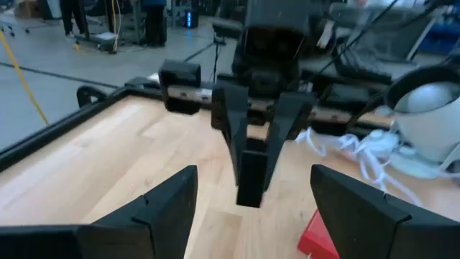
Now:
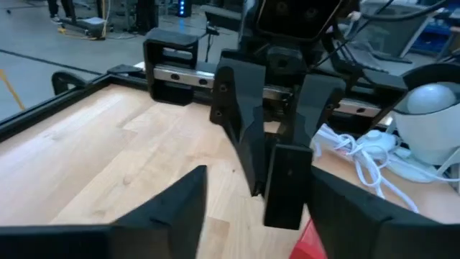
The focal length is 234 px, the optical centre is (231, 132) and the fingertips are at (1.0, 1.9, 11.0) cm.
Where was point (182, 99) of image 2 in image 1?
[190, 110]
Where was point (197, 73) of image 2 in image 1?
[201, 89]
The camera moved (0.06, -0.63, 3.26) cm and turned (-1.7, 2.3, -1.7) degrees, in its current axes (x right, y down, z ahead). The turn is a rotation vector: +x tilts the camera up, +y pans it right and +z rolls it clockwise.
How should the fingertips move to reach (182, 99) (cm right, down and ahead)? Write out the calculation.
Same point in image 1: (190, 110)
Lens distortion: small
Corrected for the turn = (190, 110) rotated by (1.7, -2.3, 1.7) degrees = (181, 101)
Disparity in y = 101 - 99 = 2 px, too small to triangulate
Depth by eye ~ 18.8 cm
Right of the camera = (x - centre x) * depth / focal length = (182 - 231) * 18.8 / 234 = -3.9 cm
Down from the camera = (y - centre y) * depth / focal length = (99 - 132) * 18.8 / 234 = -2.7 cm
From the fingertips = (right, down, depth) - fingertips = (-3.9, -2.7, 18.8) - (1.0, 1.9, 11.0) = (-4.9, -4.6, 7.8) cm
Between the fingers? no
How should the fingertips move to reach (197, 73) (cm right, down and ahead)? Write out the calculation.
Same point in image 1: (201, 89)
Lens distortion: small
Corrected for the turn = (201, 89) rotated by (1.7, -2.3, 1.7) degrees = (193, 80)
Disparity in y = 80 - 73 = 7 px, too small to triangulate
Depth by eye ~ 16.2 cm
Right of the camera = (x - centre x) * depth / focal length = (197 - 231) * 16.2 / 234 = -2.4 cm
Down from the camera = (y - centre y) * depth / focal length = (73 - 132) * 16.2 / 234 = -4.1 cm
From the fingertips = (right, down, depth) - fingertips = (-2.4, -4.1, 16.2) - (1.0, 1.9, 11.0) = (-3.4, -6.0, 5.2) cm
Between the fingers? no
